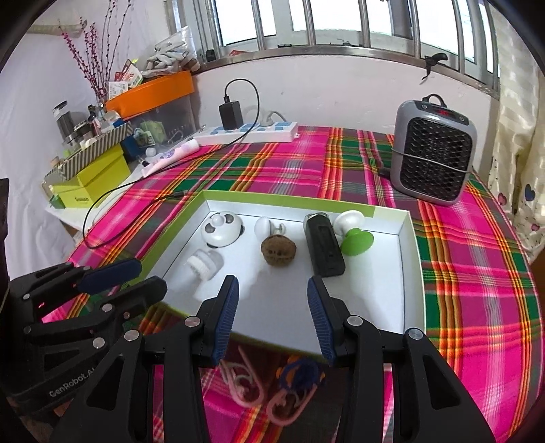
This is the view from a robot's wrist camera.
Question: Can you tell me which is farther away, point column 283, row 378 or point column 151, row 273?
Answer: point column 151, row 273

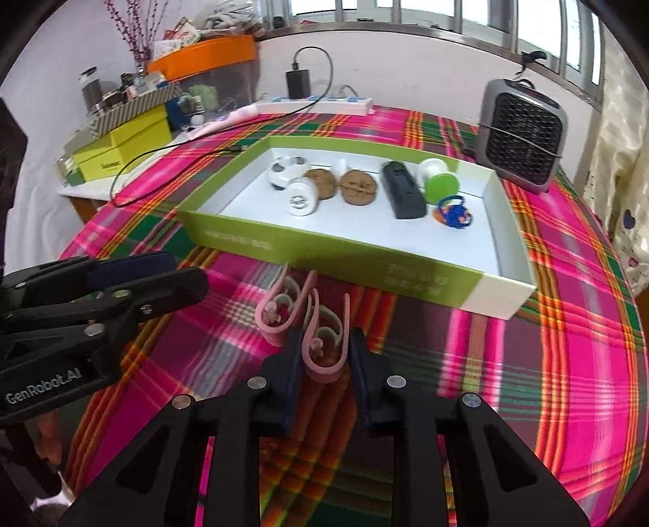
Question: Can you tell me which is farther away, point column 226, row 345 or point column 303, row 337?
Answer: point column 226, row 345

